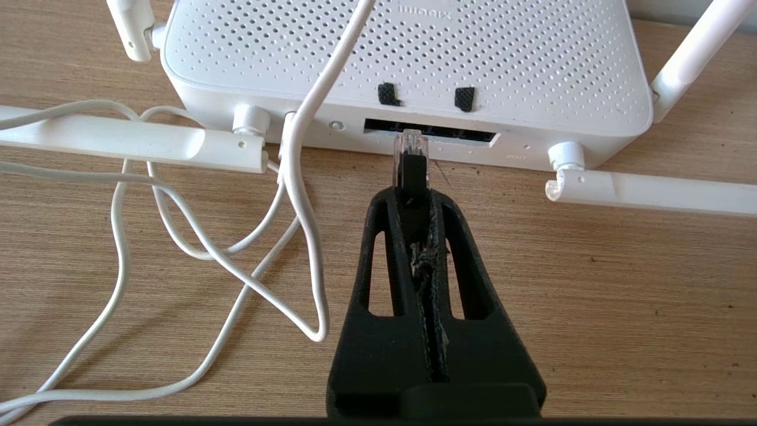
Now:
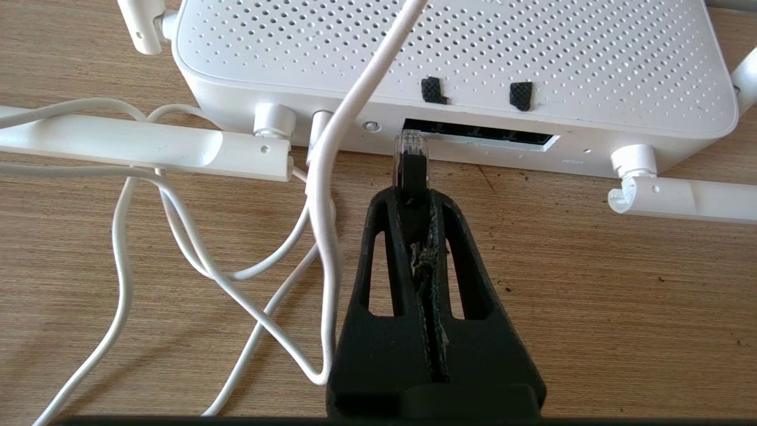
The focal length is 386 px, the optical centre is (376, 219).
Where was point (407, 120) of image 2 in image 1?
[367, 120]
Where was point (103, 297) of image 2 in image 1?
[99, 275]
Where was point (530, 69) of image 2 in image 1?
[473, 76]
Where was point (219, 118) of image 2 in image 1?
[202, 118]
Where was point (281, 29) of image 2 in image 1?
[257, 41]
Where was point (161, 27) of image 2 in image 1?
[150, 38]
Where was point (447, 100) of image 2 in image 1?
[400, 103]
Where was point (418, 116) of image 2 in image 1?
[376, 116]
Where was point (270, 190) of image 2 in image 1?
[248, 182]
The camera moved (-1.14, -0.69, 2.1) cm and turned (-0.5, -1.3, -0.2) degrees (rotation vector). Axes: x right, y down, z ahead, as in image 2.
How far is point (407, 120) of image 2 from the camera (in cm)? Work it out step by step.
Match in image 1: (367, 120)
Lens distortion: small
Without the rotation = (367, 120) rotated by (0.5, 1.3, 0.2) degrees = (376, 116)
Parallax in x = 376 - 407 = -31 px
Pixels from centre = 376 - 376 = 0 px
Depth = (focal length * move right - pixels from centre * move ahead) / parallax = (386 * (-1.14) - 0 * 2.1) / (-31) = (-440.04 - 0) / (-31) = -440.04 / (-31) = 14.2 cm
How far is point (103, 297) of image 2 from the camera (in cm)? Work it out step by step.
Match in image 1: (99, 275)
Lens distortion: small
Without the rotation = (99, 275) rotated by (0.5, 1.3, 0.2) degrees = (112, 270)
Parallax in y = 270 - 297 = -27 px
Pixels from centre = 270 - 219 = 51 px
Depth = (focal length * move down - pixels from centre * move ahead) / parallax = (386 * (-0.69) - 51 * 2.1) / (-27) = (-266.34 - 107.1) / (-27) = -373.44 / (-27) = 13.8 cm
